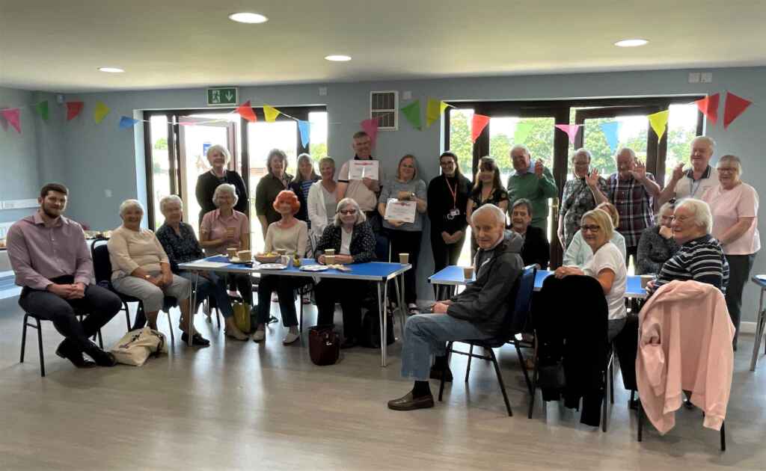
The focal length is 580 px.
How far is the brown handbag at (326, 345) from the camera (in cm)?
404.3
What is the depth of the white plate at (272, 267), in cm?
422.3
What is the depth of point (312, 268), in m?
4.125
